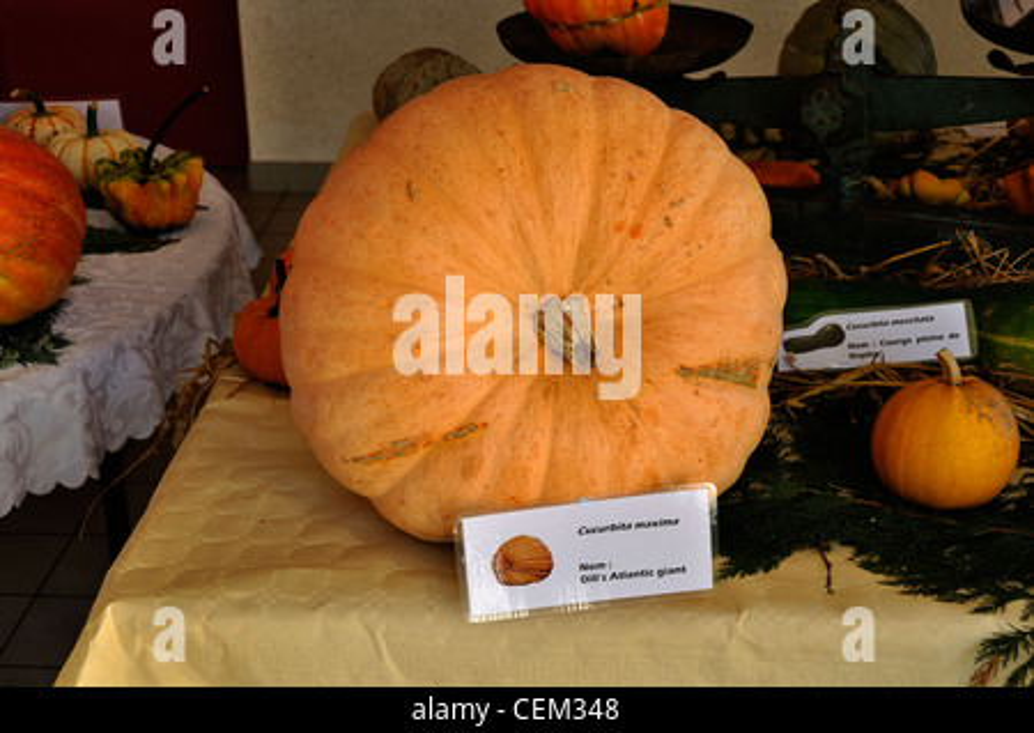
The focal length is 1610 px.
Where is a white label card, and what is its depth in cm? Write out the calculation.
Location: (587, 552)
Endpoints: (460, 571), (711, 534)
Apparent span = √((711 - 460)² + (571 - 534)²) = 254 px
Real span ≈ 19.7 cm
Depth = focal length · real span / apparent span = 1610 · 19.7 / 254 = 124.9 cm
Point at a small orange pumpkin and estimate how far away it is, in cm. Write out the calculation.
Location: (945, 440)
Endpoints: (872, 451), (1019, 430)
Apparent span = √((1019 - 872)² + (451 - 430)²) = 148 px
Real span ≈ 12.3 cm
Depth = focal length · real span / apparent span = 1610 · 12.3 / 148 = 133.8 cm
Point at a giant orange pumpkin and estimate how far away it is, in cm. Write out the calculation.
Location: (525, 244)
Endpoints: (286, 359), (773, 244)
Apparent span = √((773 - 286)² + (359 - 244)²) = 500 px
Real span ≈ 40.0 cm
Depth = focal length · real span / apparent span = 1610 · 40.0 / 500 = 128.8 cm
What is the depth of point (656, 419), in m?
1.283
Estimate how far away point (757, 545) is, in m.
1.317
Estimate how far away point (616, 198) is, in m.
1.288
